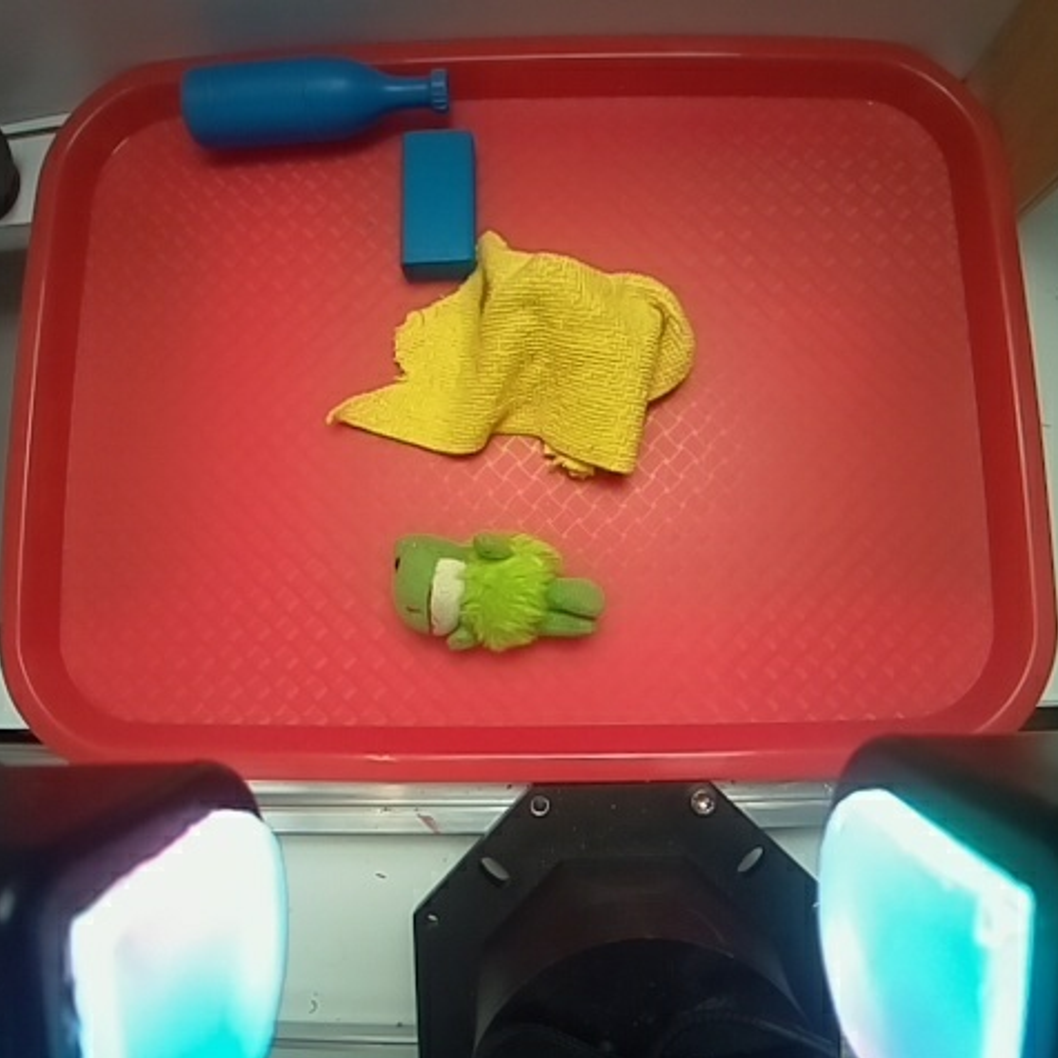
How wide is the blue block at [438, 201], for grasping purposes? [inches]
1.2 in

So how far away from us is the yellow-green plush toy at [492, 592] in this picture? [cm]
28.2 cm

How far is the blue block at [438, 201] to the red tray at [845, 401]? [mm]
190 mm

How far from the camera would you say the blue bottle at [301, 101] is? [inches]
11.9 in

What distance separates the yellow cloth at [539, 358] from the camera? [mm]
289 mm

